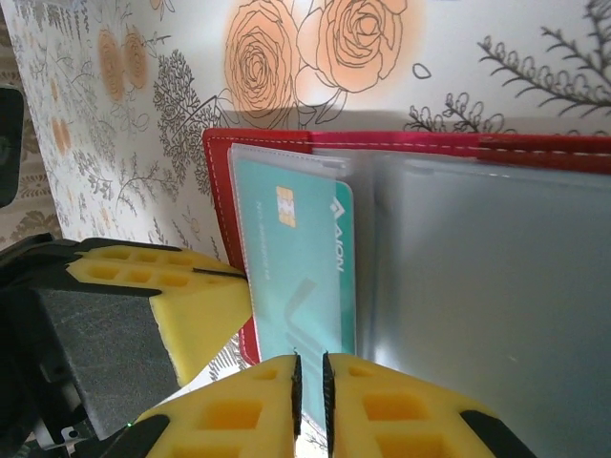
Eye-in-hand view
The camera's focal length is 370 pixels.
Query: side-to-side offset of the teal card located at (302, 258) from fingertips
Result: Left by 3 millimeters
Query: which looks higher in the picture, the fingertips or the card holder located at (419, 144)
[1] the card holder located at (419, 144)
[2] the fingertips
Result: [1] the card holder located at (419, 144)
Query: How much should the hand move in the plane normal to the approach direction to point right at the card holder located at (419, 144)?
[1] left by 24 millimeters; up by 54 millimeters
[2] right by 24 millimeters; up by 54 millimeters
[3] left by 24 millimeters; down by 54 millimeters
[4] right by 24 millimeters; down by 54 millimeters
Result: [2] right by 24 millimeters; up by 54 millimeters
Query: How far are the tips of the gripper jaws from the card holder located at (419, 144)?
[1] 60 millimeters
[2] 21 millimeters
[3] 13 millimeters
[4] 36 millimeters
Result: [1] 60 millimeters
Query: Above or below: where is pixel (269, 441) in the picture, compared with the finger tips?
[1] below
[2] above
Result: [1] below
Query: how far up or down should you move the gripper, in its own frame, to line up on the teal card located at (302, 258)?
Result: Up by 18 millimeters
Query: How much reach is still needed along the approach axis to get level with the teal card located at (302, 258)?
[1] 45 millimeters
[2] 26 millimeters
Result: [2] 26 millimeters
